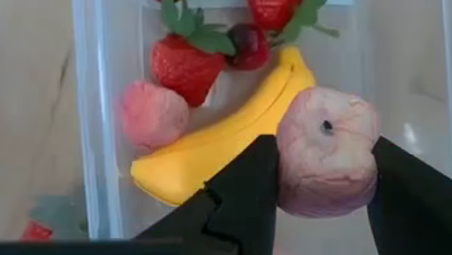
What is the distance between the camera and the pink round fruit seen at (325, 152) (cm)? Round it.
Close to 9 cm.

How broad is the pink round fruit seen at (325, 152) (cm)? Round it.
I'd estimate 2 cm.

